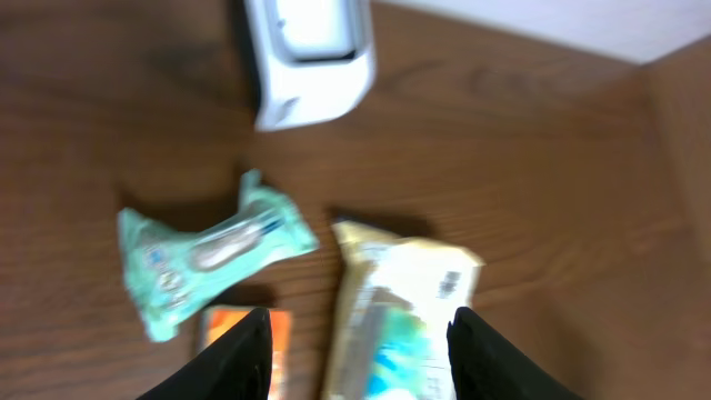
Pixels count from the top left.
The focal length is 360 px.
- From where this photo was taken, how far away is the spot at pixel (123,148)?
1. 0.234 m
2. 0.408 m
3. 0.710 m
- 1.
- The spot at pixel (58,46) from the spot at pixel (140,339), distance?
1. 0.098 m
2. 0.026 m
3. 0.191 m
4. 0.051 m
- 3.
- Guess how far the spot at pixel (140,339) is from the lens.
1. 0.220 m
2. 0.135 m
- 1.
